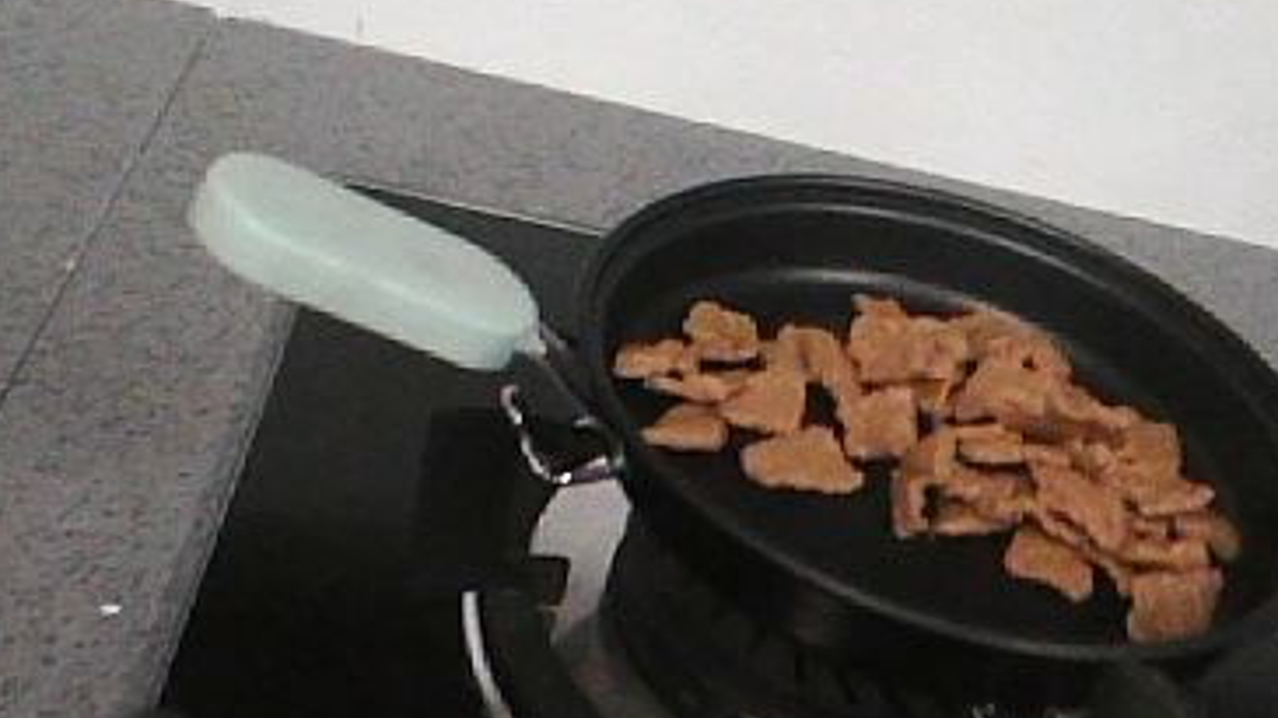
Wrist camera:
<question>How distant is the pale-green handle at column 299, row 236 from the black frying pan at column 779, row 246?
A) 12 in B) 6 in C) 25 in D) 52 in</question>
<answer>B</answer>
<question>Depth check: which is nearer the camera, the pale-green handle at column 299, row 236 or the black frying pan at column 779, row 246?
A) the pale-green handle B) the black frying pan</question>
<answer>A</answer>
